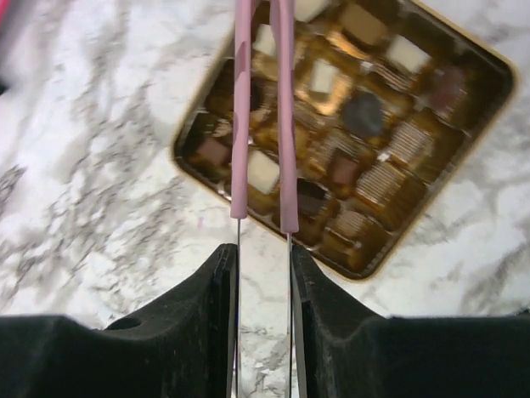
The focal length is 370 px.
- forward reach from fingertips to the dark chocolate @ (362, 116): 5.8 inches
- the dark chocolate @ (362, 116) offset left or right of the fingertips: right: 2.7 inches
